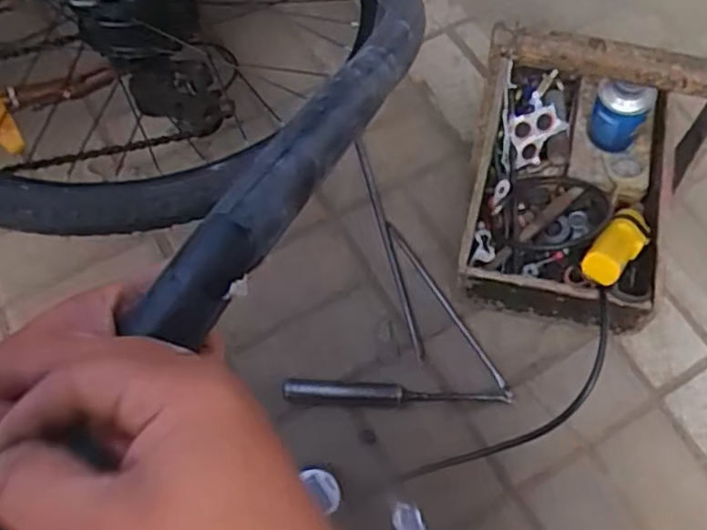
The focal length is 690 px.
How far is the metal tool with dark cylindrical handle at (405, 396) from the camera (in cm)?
78.8
